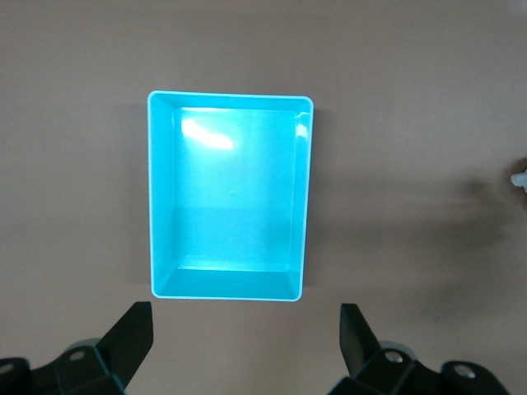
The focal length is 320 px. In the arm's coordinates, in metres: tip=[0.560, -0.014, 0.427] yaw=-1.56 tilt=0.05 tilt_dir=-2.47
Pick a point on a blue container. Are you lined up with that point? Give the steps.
Blue container: pixel (229, 155)
Where the gripper would land: (254, 205)
Error right in the image ≈ -0.043 m
Error up in the image ≈ 0.091 m
Image right, in the arm's axes = (cos(yaw), sin(yaw)) = (cos(-1.56), sin(-1.56)) = (0.011, -1.000)
Image up, in the arm's axes = (-sin(yaw), cos(yaw)) = (1.000, 0.011)
Move = error right × image right + error up × image up = -0.043 × (0.011, -1.000) + 0.091 × (1.000, 0.011) = (0.091, 0.044) m
Goal = tip + move = (0.560, -0.014) + (0.091, 0.044) = (0.651, 0.030) m
Distance to move = √(0.091² + 0.044²) = 0.101 m
Lined up (within 0.02 m)? 0.101 ≥ 0.02, so no
